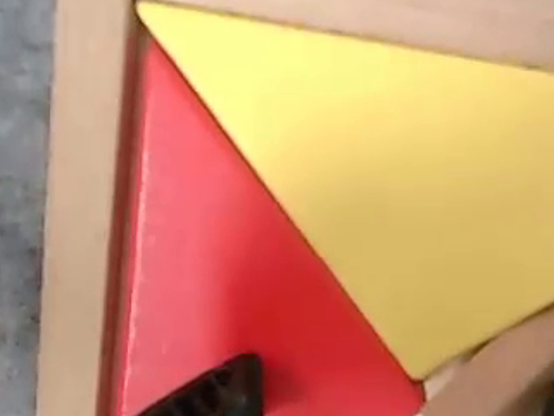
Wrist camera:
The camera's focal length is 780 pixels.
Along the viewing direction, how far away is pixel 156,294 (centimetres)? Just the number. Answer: 12.9
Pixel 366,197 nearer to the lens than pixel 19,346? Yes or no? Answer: yes
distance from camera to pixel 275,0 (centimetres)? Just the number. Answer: 11.2
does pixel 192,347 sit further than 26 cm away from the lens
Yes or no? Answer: no
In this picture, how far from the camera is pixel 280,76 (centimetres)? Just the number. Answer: 11.3
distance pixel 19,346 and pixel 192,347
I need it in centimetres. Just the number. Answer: 3.2
